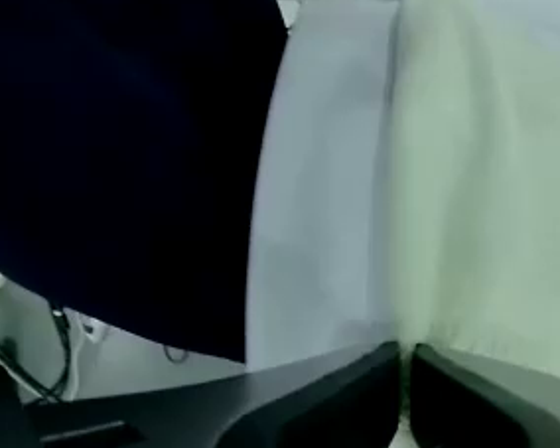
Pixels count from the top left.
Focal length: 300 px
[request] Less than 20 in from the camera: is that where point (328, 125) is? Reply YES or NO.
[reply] YES
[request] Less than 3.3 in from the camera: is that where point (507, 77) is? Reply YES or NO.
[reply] NO
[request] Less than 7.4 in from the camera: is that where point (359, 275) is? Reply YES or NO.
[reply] YES
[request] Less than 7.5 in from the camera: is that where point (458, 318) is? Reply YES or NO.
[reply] YES
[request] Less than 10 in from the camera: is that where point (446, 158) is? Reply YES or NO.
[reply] YES
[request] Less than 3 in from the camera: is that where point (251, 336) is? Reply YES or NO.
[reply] NO
